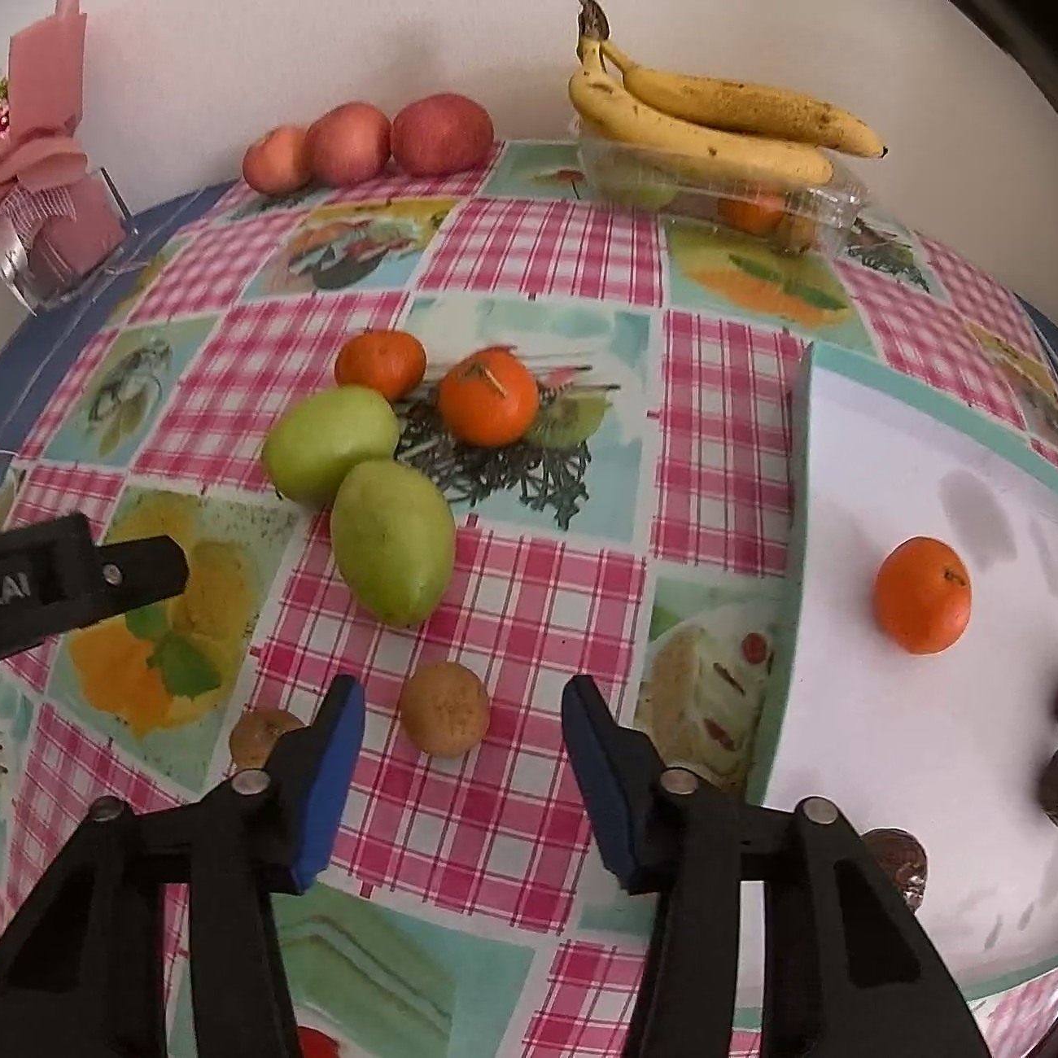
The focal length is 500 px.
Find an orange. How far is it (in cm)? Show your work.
Position in the image: (490, 395)
Edges: (459, 362), (519, 439)
Size in pixels = sqrt((519 - 459)^2 + (439 - 362)^2) = 98 px
True size: about 3.5 cm
Distance from the camera = focal length * true size / size in pixels = 500 * 3.5 / 98 = 17.9 cm
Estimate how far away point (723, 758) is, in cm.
13.0
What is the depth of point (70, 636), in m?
0.19
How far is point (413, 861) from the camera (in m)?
0.13
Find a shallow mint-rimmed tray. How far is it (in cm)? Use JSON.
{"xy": [851, 732], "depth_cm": 11.8}
